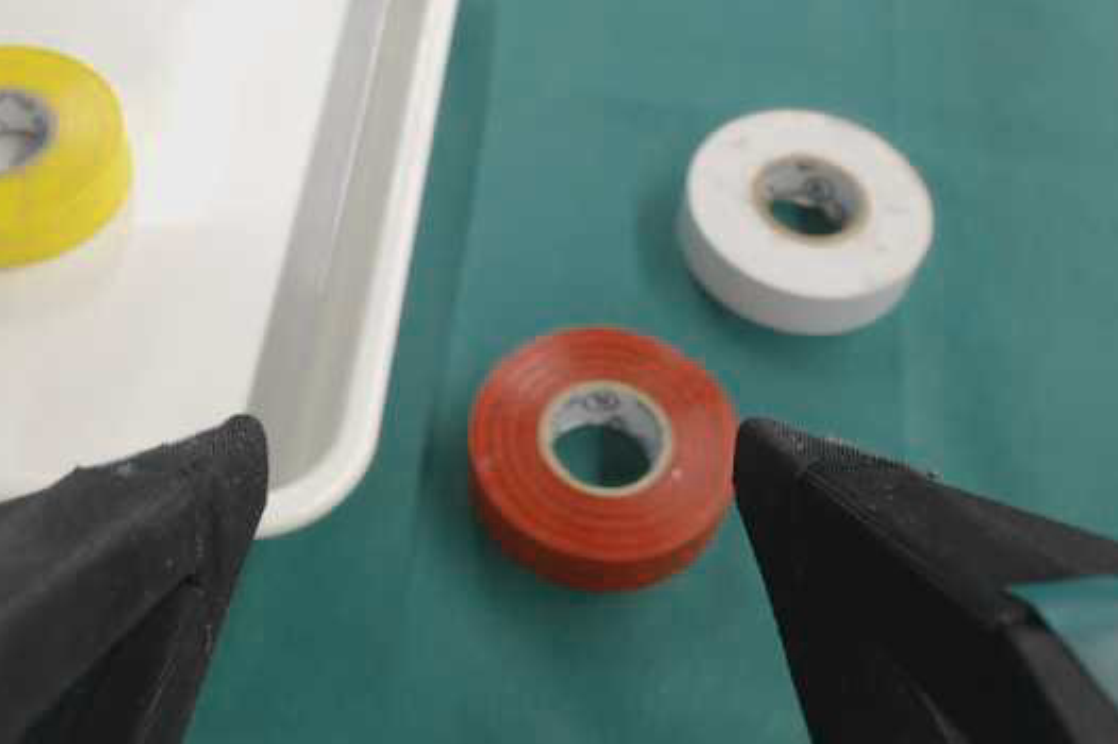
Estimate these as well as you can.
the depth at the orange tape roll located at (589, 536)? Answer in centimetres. ~34.5 cm
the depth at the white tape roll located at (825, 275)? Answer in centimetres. ~39.9 cm
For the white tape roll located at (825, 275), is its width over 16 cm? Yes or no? no
